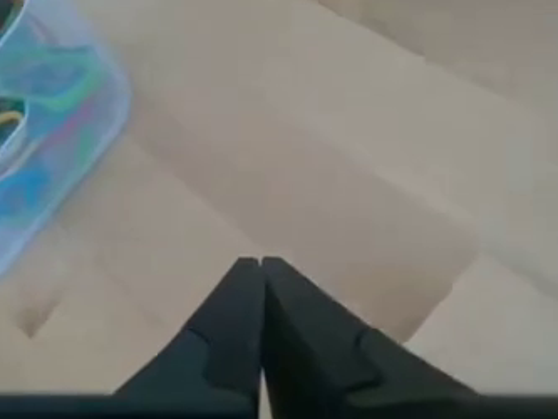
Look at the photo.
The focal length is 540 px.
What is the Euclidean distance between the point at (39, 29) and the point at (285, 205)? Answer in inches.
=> 4.2 inches
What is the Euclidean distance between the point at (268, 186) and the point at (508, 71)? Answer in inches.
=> 3.6 inches
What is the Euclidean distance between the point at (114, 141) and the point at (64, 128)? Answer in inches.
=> 1.2 inches
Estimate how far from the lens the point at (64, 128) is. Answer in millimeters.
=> 210 millimeters
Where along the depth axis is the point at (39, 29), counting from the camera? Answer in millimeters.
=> 173 millimeters
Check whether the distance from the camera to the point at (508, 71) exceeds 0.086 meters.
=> Yes
